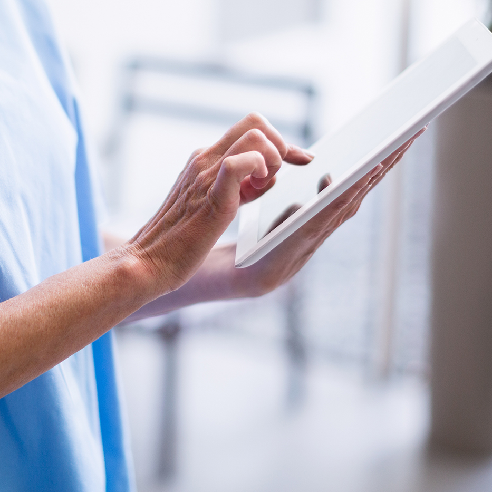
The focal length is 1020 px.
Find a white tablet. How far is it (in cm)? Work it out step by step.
Position in the image: (367, 140)
Edge pixels: (236, 257), (491, 34)
Size in pixels = √((491 − 236)² + (257 − 34)²) = 339 px
Actual size ≈ 22.5 cm
Depth = focal length × actual size / size in pixels = 1020 × 22.5 / 339 = 67.7 cm
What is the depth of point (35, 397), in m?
0.67
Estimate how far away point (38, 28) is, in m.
0.77
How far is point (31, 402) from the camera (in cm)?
66.7
